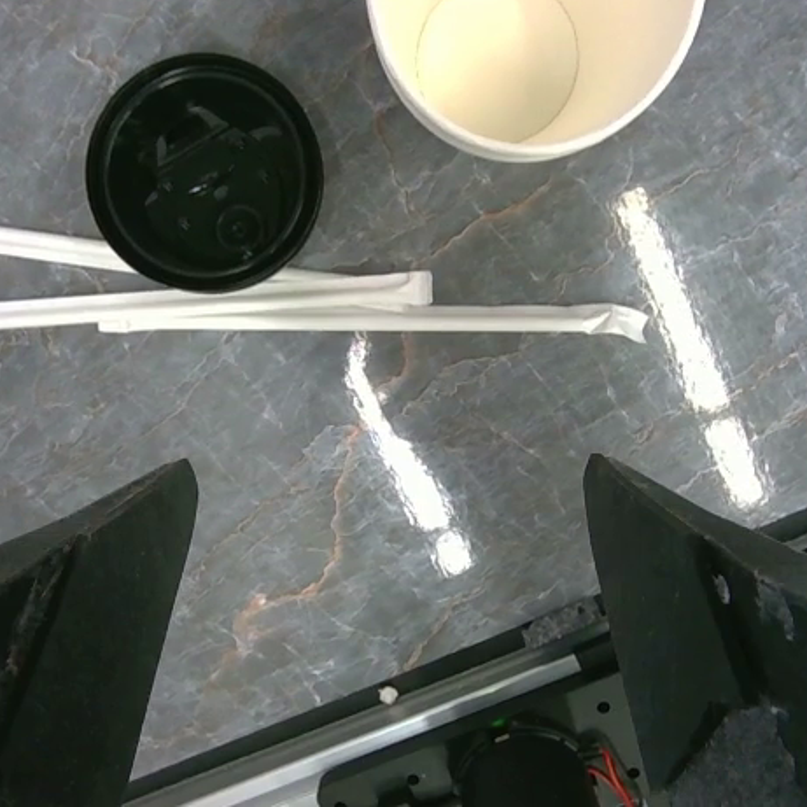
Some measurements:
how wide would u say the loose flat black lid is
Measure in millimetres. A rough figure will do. It measures about 91 millimeters.
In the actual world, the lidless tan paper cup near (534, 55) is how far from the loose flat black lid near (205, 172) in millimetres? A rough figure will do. Around 136 millimeters.
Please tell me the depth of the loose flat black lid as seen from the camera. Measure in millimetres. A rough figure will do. Looks like 274 millimeters.
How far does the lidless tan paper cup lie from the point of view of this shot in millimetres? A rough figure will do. It's 262 millimeters away.
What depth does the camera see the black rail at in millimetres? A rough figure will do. The black rail sits about 340 millimeters away.
